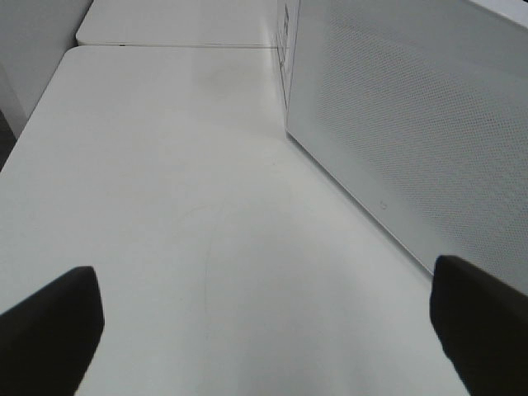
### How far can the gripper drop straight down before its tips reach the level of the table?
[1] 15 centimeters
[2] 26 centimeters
[2] 26 centimeters

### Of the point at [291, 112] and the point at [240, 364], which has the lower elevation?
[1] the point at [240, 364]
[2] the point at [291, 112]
[1] the point at [240, 364]

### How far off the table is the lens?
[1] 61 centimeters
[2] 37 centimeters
[2] 37 centimeters

